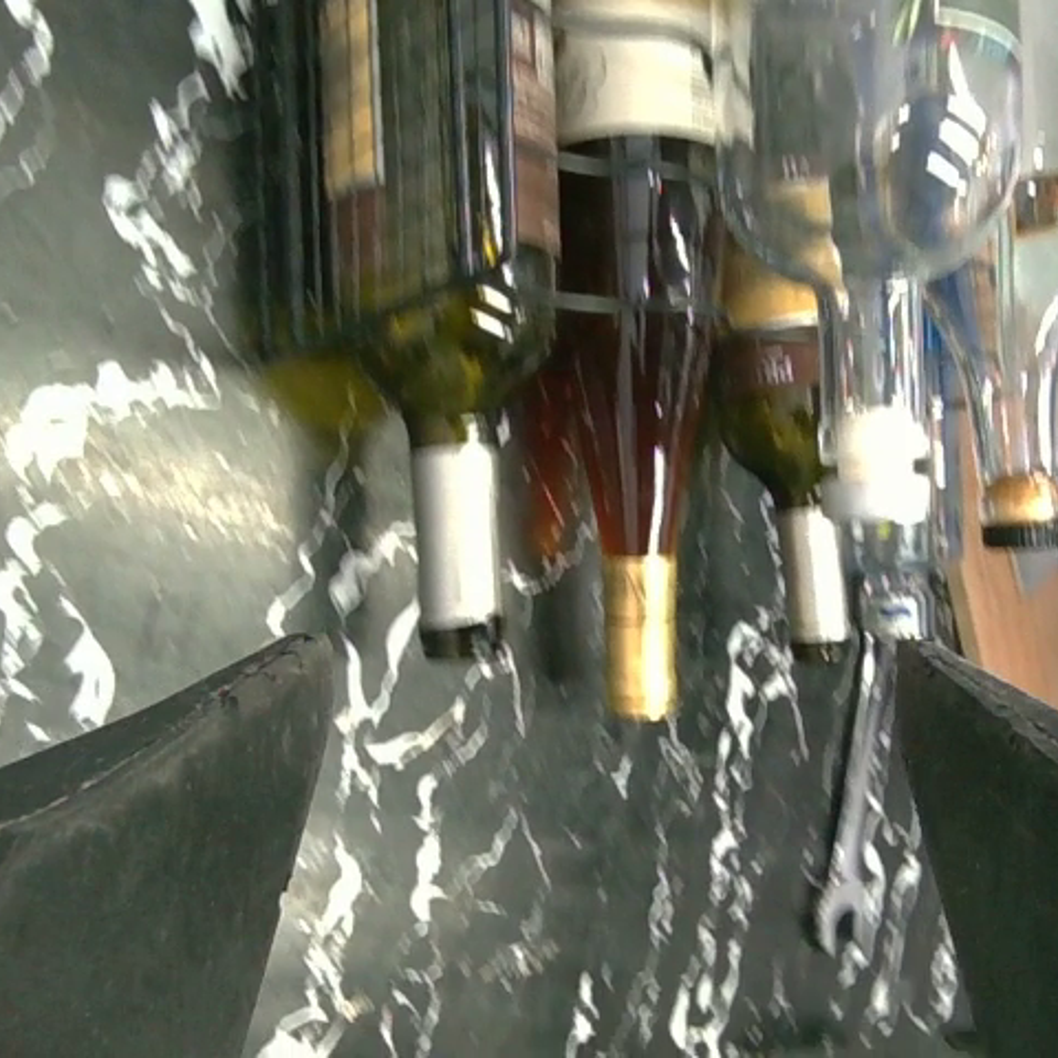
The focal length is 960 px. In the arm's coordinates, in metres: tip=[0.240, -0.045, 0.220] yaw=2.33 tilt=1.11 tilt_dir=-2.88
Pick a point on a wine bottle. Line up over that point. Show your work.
Wine bottle: at (638, 122)
Where the gripper would land: (160, 609)
Gap right in the picture ≈ 0.136 m
Gap up in the picture ≈ 0.174 m
Picture right, in the arm's axes = (cos(yaw), sin(yaw)) = (cos(2.33), sin(2.33)) = (-0.688, 0.725)
Picture up, in the arm's axes = (-sin(yaw), cos(yaw)) = (-0.725, -0.688)
Move = gap right * picture right + gap up * picture up = 0.136 * (-0.688, 0.725) + 0.174 * (-0.725, -0.688) = (-0.220, -0.021) m
New position = tip + move = (0.240, -0.045) + (-0.220, -0.021) = (0.020, -0.066) m
Distance to move = sqrt((-0.220)^2 + (-0.021)^2) = 0.221 m
Already lined up (within 0.02 m)? 0.221 >= 0.02, so no
